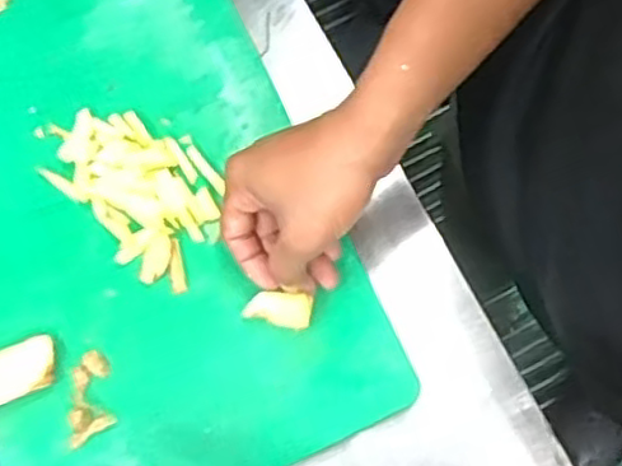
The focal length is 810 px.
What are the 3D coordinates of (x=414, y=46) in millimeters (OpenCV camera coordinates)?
(48, -86, 378)

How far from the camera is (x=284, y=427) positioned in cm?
44.7

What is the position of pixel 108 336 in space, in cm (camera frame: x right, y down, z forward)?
(-11.5, 6.0, 47.4)

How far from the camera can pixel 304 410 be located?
0.45m

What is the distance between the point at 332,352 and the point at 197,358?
0.08 meters

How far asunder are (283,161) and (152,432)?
17.2 cm

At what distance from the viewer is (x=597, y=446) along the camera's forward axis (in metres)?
1.07

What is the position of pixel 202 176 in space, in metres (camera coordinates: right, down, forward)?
(-0.064, -0.033, 0.494)

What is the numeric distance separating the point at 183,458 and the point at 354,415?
97 mm

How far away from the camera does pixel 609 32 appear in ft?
1.06

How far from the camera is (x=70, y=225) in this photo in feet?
1.63

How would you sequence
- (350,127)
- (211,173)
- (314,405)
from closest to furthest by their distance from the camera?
(350,127) < (314,405) < (211,173)

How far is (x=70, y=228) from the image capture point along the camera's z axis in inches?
19.48

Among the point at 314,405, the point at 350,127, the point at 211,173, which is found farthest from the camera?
the point at 211,173

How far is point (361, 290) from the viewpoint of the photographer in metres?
0.47

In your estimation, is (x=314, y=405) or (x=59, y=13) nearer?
(x=314, y=405)

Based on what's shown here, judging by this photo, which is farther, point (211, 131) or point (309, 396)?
point (211, 131)

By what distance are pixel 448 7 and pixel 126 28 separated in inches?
9.40

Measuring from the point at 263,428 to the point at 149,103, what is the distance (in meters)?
0.21

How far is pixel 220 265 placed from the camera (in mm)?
477

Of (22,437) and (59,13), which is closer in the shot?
(22,437)

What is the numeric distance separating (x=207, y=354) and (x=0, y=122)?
195mm

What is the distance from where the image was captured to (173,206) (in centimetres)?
48.4
